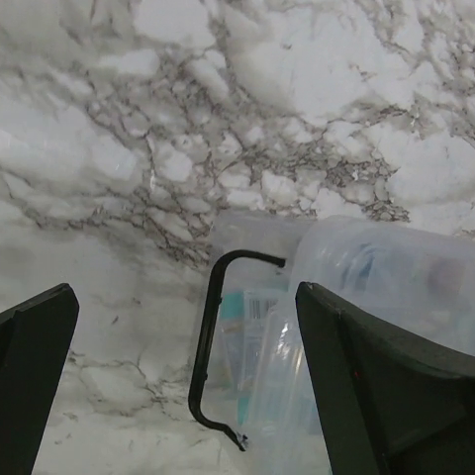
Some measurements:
the black U-shaped handle seen at (217, 276) side relative to gripper (left/right) ... right
